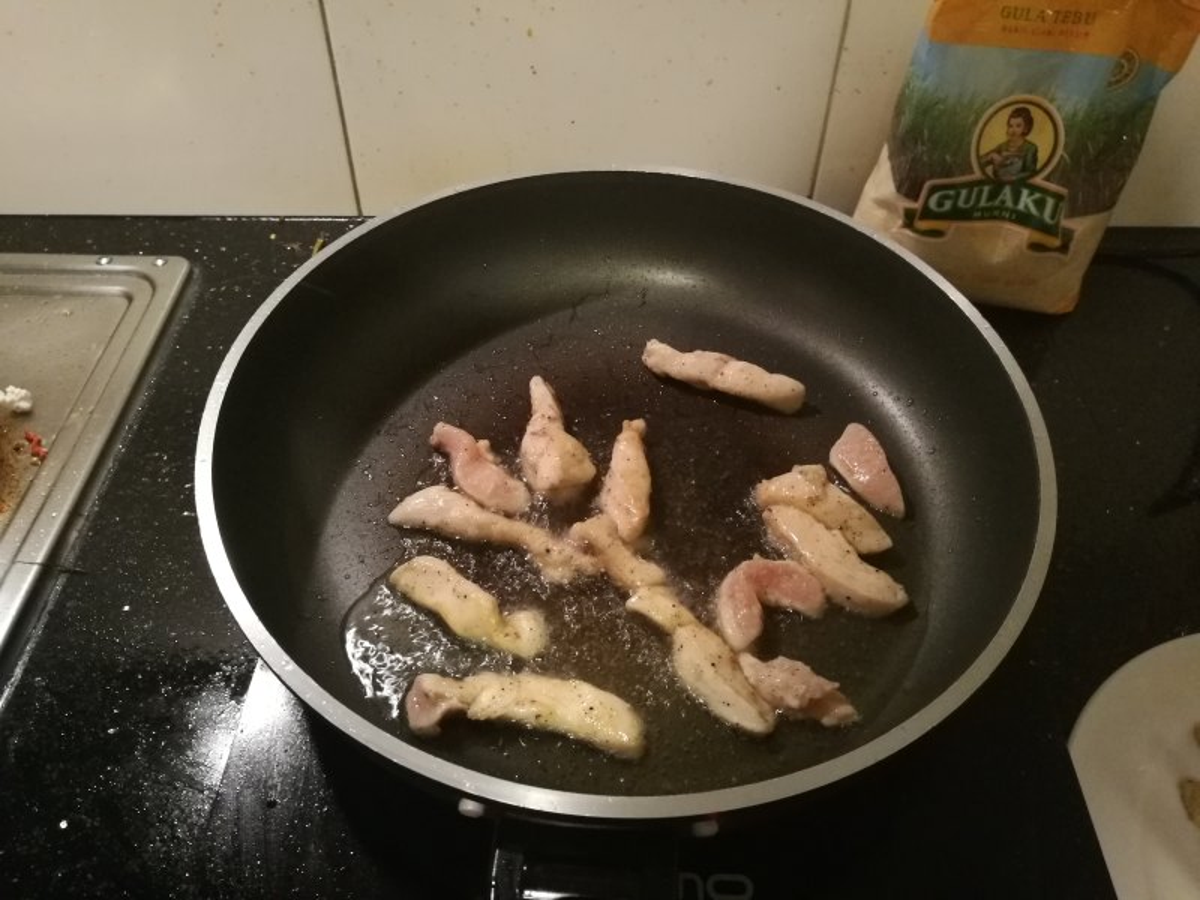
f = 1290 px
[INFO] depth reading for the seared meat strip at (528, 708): 416 mm
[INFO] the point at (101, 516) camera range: 482 mm
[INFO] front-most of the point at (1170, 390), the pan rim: the pan rim
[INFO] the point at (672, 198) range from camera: 541 mm
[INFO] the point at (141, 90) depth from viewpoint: 545 mm
